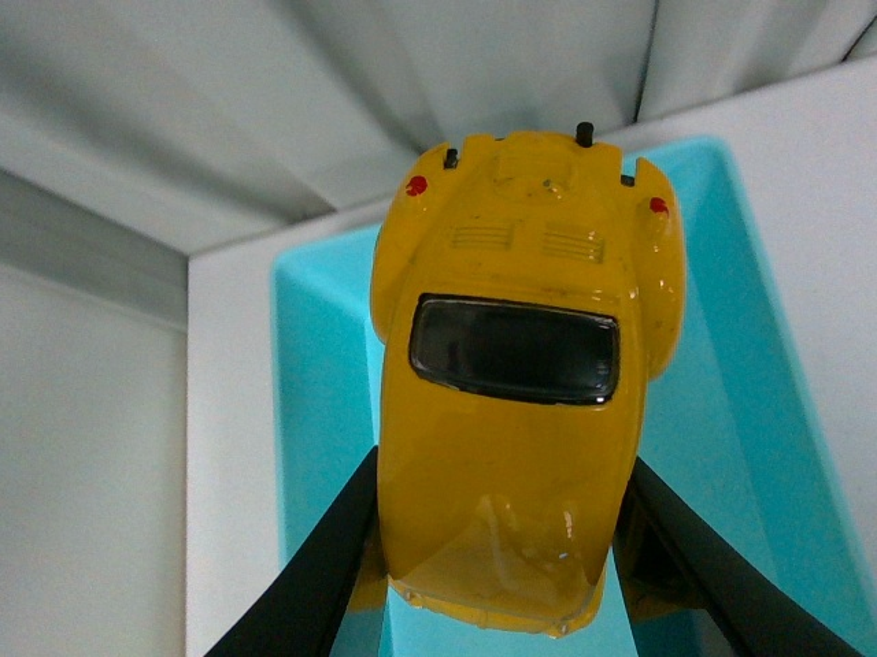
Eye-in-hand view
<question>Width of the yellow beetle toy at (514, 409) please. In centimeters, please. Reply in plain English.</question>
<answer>Side to side, the width of the yellow beetle toy at (514, 409) is about 3.6 centimeters.</answer>
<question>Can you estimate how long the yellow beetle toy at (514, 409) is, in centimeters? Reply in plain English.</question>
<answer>In real life, the yellow beetle toy at (514, 409) is about 7.8 centimeters long.</answer>
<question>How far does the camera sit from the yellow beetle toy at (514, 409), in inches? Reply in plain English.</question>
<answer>Along the camera's viewing axis, the yellow beetle toy at (514, 409) is 2.8 inches out.</answer>
